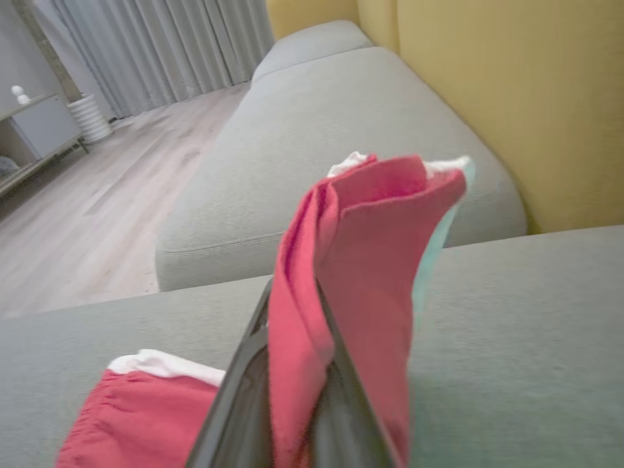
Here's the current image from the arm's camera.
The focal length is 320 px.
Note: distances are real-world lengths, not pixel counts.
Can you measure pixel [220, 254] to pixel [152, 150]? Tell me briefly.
I get 2.00 meters.
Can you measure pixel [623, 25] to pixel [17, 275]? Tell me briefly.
I get 1.80 meters.
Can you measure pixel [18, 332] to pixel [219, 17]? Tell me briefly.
I get 3.31 meters.
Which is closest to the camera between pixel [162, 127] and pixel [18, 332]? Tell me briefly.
Pixel [18, 332] is closer.
